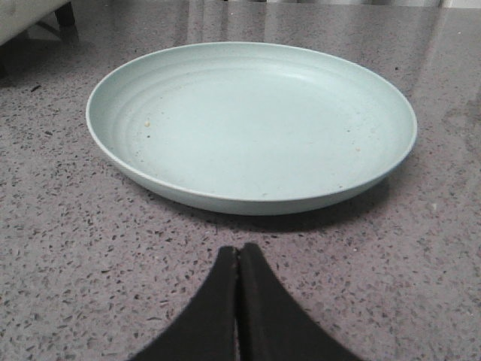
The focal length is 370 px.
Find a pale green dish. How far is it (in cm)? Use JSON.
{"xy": [247, 124], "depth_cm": 26.2}
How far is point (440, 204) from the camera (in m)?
0.21
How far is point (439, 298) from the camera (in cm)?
15.9
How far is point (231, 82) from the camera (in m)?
0.31
